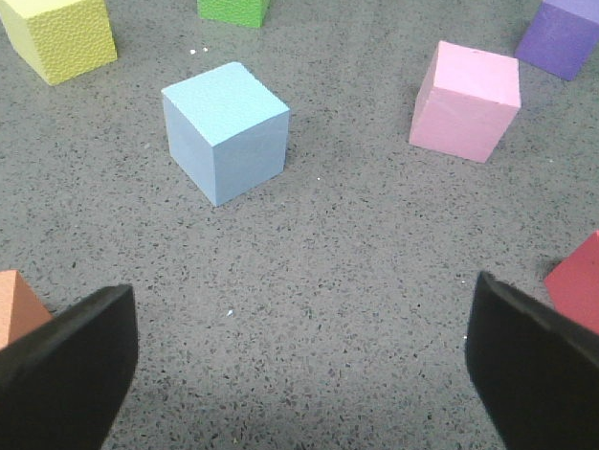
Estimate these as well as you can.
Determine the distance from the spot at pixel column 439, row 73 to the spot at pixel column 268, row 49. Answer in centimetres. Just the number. 16.8
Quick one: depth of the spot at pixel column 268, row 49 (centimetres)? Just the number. 42.9
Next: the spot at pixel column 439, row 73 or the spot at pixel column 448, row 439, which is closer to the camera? spot at pixel column 448, row 439
